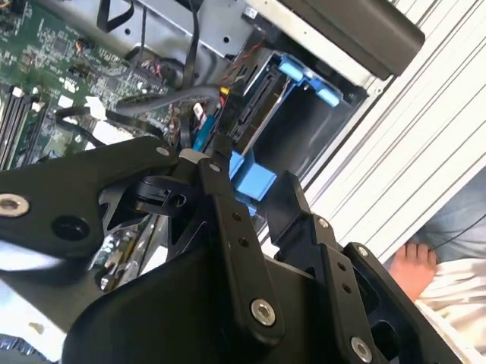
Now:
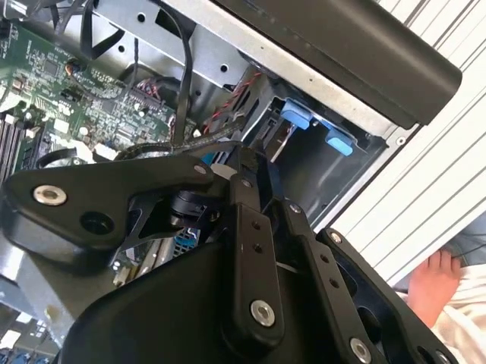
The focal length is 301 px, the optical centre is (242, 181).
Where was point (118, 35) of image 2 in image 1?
[128, 14]
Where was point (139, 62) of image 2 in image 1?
[144, 43]
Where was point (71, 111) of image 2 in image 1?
[76, 88]
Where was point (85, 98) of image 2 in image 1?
[91, 75]
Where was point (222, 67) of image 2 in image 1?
[225, 39]
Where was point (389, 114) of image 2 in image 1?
[368, 65]
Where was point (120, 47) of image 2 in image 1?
[126, 30]
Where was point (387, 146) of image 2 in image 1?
[367, 96]
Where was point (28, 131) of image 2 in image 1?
[34, 104]
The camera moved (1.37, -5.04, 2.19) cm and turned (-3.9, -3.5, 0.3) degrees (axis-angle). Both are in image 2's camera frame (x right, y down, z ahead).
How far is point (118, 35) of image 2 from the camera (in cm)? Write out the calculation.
Same point in image 1: (128, 14)
Lens distortion: small
Corrected for the turn = (128, 14) rotated by (3.9, 3.5, -0.3) degrees = (143, -9)
Shift in y = -9 - 35 = -44 px
Pixels from centre = -9 - 181 = -190 px
Depth = (focal length * move down - pixels from centre * move ahead) / shift = (301 * (-5.04) - (-190) * 2.19) / (-44) = (-1517.04 - (-416.1)) / (-44) = -1100.94 / (-44) = 25.0 cm
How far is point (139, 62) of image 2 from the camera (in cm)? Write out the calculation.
Same point in image 1: (144, 43)
Lens distortion: small
Corrected for the turn = (144, 43) rotated by (3.9, 3.5, -0.3) degrees = (160, 21)
Shift in y = 21 - 62 = -41 px
Pixels from centre = 21 - 181 = -160 px
Depth = (focal length * move down - pixels from centre * move ahead) / shift = (301 * (-5.04) - (-160) * 2.19) / (-41) = (-1517.04 - (-350.4)) / (-41) = -1166.64 / (-41) = 28.5 cm
